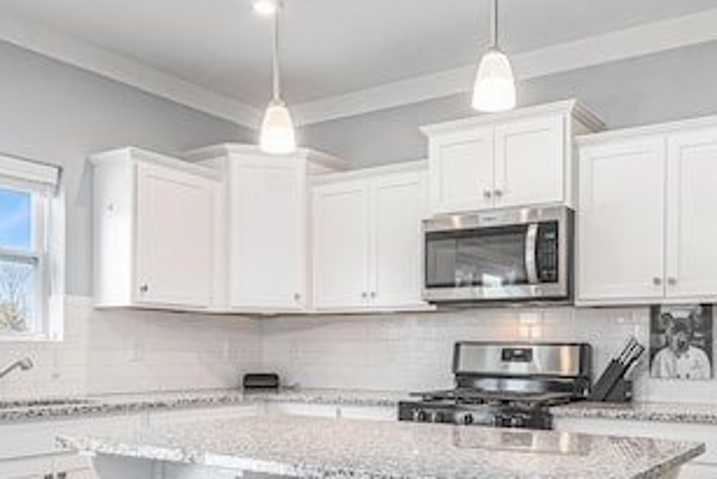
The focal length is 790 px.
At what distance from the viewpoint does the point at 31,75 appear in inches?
164

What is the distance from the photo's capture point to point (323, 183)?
484 cm

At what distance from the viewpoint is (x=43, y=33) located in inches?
166

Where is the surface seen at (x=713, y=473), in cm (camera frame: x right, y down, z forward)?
(145, 95, 306)

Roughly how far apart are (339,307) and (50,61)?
1992mm

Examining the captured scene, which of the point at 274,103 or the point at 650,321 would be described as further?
the point at 650,321

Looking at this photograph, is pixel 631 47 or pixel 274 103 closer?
pixel 274 103

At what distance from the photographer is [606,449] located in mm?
1840

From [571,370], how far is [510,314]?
1.63 ft

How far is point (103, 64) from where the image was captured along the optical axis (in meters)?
4.51

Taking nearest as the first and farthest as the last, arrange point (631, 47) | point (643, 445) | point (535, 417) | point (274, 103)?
point (643, 445), point (274, 103), point (535, 417), point (631, 47)

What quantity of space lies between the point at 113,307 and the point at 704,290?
299cm

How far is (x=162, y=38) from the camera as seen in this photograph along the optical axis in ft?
14.3

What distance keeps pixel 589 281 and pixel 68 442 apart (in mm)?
2614

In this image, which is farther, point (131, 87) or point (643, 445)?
point (131, 87)

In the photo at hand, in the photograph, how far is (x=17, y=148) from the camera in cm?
408

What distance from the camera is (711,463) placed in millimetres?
3074

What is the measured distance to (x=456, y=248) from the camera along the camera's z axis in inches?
163

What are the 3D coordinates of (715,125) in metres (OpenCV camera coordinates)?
(1.60, -0.50, 3.55)

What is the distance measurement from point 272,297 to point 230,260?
0.32 meters

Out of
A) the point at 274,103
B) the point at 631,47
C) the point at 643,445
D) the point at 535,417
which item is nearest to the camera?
the point at 643,445

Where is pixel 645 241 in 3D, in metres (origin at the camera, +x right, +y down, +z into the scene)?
(1.35, 0.02, 3.68)

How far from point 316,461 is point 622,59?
3238 millimetres
